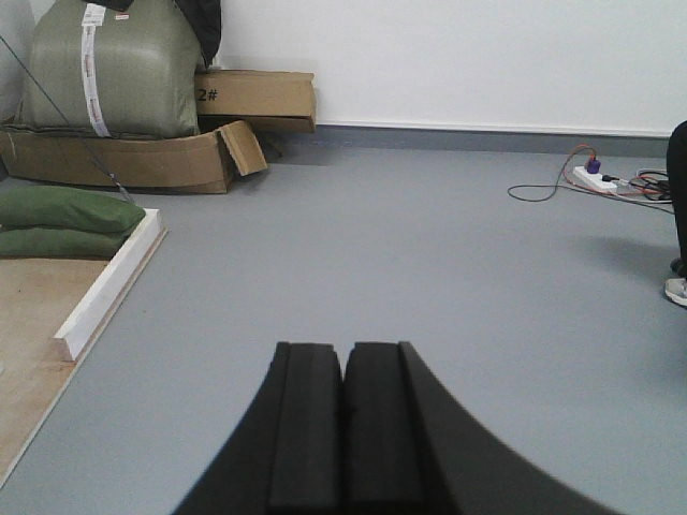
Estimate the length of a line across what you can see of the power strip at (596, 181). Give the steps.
Actual span ≈ 20.1 cm
Edges: (573, 171), (616, 190)
Span in the image = sqrt((616 - 573)^2 + (190 - 171)^2) = 47 px
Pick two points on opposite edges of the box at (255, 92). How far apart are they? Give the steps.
Actual span ≈ 25.5 cm
Edges: (254, 129), (256, 71)
Span in the image = sqrt((256 - 254)^2 + (129 - 71)^2) = 58 px
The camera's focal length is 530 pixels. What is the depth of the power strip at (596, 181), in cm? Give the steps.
Distance from the camera = focal length * actual span / span in the image = 530 * 20.1 / 47 = 226.7 cm
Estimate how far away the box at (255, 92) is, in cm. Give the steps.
Distance from the camera = focal length * actual span / span in the image = 530 * 25.5 / 58 = 233.0 cm
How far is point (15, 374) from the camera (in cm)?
129.5
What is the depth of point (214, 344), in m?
1.416
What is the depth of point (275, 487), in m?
0.087
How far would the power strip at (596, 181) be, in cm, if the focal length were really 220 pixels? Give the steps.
Distance from the camera = focal length * actual span / span in the image = 220 * 20.1 / 47 = 94.1 cm
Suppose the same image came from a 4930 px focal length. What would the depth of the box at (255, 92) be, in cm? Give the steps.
Distance from the camera = focal length * actual span / span in the image = 4930 * 25.5 / 58 = 2167.5 cm
